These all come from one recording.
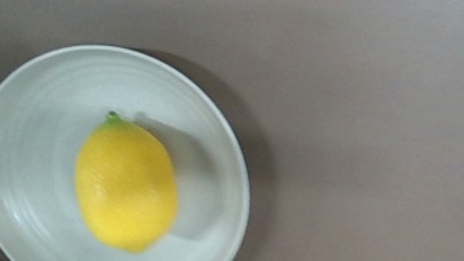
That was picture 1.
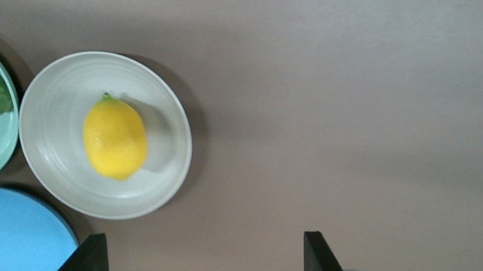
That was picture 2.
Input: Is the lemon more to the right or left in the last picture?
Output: left
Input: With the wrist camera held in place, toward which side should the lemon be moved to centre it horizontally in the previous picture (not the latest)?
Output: right
